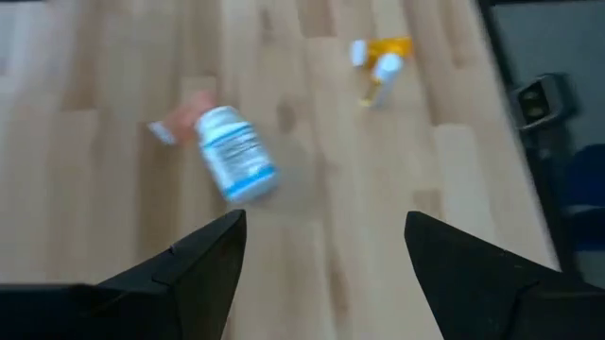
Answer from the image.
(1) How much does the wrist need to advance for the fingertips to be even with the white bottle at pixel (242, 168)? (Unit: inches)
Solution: Still 6.1 inches.
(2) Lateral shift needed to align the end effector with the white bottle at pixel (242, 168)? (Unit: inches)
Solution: I'd say 2.5 inches to the left.
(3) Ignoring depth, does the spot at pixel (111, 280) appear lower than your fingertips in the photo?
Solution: Yes.
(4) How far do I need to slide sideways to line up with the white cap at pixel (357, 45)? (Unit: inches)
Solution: Approximately 1.8 inches to the right.
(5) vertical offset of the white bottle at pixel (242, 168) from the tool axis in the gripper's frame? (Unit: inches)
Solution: It's 1.3 inches down.
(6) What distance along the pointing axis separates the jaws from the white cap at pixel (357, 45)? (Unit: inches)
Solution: That'd be 10.3 inches.
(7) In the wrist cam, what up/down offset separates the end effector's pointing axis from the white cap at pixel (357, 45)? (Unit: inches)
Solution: Go 2.8 inches up.
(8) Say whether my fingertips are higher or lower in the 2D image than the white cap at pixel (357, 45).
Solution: In the 2D image, the fingertips appear lower than the white cap at pixel (357, 45).
